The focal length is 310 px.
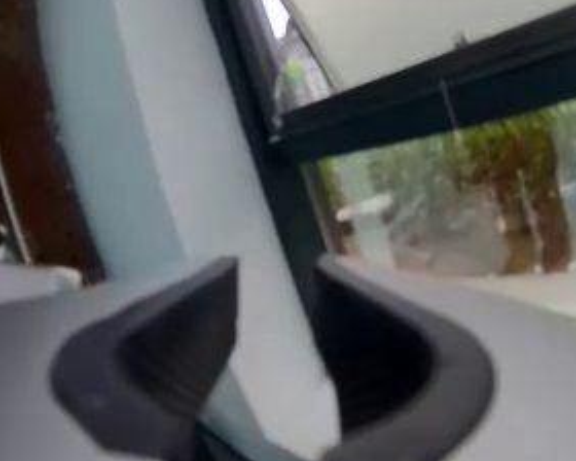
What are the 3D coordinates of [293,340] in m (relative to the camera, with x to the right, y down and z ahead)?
(0.015, 0.292, 0.864)

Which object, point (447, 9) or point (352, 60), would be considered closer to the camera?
point (447, 9)

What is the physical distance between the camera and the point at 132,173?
0.68 m

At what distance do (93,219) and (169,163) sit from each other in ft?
3.21

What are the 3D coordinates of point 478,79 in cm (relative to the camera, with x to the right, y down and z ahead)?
(30.0, -20.8, 39.8)

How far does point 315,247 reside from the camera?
0.88m

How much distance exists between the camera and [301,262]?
33.59 inches

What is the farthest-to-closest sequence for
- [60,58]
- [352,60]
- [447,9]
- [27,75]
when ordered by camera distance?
[27,75] > [60,58] > [352,60] > [447,9]

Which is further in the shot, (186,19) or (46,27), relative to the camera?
(46,27)

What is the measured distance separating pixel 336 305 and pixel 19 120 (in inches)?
70.68

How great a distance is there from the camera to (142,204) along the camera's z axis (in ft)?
2.33

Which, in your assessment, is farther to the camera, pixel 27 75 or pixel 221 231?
pixel 27 75

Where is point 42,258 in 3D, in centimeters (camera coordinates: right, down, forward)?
(-118.9, 22.5, 135.0)

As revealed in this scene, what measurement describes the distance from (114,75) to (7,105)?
3.835 ft

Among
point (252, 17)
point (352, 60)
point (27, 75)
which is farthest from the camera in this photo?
point (27, 75)

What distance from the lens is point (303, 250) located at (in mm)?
854

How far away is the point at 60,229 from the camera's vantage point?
4.622 ft

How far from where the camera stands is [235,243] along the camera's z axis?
726 mm

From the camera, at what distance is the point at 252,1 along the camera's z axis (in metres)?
0.70

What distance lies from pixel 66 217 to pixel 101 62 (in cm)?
112.2

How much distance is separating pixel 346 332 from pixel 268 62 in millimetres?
764

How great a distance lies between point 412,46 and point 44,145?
170.8 cm

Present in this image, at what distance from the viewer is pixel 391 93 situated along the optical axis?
0.49m
